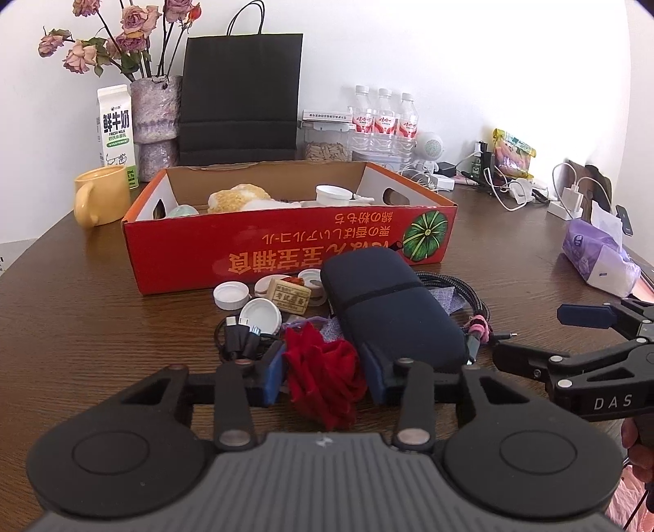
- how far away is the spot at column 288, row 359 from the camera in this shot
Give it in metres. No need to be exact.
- 0.14 m.
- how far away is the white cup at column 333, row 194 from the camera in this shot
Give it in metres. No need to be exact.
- 0.32 m.
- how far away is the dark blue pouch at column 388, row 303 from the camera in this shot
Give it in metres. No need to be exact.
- 0.20 m.
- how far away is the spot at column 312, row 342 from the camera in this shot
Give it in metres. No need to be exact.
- 0.15 m.
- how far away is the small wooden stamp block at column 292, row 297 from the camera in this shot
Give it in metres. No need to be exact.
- 0.23 m.
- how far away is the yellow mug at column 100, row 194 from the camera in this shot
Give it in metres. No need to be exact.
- 0.35 m.
